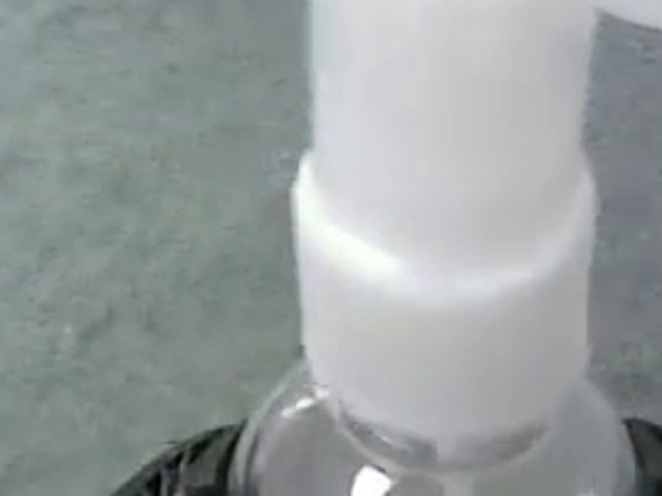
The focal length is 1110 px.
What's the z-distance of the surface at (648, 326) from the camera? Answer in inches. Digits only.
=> 14.6
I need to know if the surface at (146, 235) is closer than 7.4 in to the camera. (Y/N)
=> N
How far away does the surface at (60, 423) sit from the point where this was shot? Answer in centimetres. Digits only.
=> 37.2
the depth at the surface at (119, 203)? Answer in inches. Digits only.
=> 16.8
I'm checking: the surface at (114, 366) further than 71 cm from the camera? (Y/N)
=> N
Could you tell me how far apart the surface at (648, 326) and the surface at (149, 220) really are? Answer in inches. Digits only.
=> 7.2
